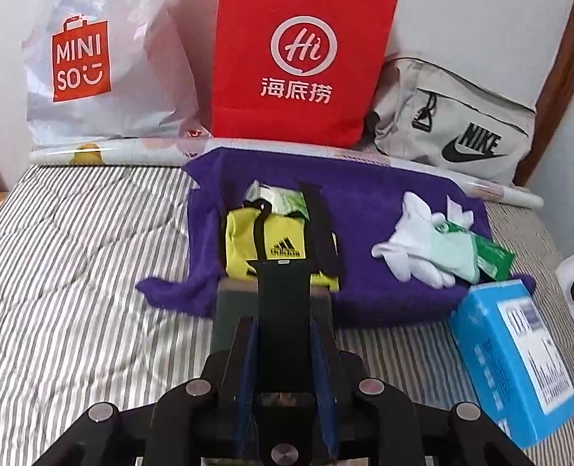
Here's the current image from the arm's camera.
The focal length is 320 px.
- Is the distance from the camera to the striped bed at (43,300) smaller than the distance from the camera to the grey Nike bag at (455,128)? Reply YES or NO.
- YES
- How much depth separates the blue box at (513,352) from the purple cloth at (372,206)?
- The purple cloth at (372,206) sits 0.188 meters further back.
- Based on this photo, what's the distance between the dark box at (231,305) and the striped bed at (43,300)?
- Best guess: 0.190 meters.
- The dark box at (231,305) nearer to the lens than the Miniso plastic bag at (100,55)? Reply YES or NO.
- YES
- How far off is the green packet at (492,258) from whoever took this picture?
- 0.311 meters from the camera.
